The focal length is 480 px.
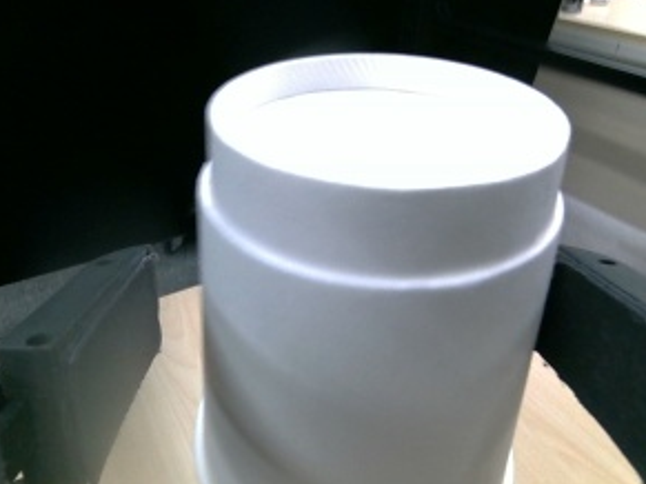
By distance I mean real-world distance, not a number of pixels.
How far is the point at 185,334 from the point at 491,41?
97.9 cm

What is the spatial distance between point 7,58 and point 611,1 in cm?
175.1

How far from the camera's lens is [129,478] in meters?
0.371

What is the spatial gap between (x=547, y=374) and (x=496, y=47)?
34.88 inches

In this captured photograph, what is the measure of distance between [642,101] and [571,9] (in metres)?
0.366

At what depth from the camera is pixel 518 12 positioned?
108.7 centimetres

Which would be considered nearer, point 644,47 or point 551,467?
point 551,467

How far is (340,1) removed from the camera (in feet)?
3.360

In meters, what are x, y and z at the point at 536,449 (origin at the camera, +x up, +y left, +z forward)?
(-0.171, -0.175, 0.402)

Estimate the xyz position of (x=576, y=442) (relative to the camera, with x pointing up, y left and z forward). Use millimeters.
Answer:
(-168, -211, 409)

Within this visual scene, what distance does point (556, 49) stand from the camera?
3.503 feet

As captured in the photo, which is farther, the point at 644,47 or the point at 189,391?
the point at 644,47

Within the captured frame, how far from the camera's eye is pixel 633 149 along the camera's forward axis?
4.382 feet

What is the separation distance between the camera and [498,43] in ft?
3.629

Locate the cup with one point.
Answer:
(378, 307)

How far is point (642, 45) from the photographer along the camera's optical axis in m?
1.200

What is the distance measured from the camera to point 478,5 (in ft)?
3.560
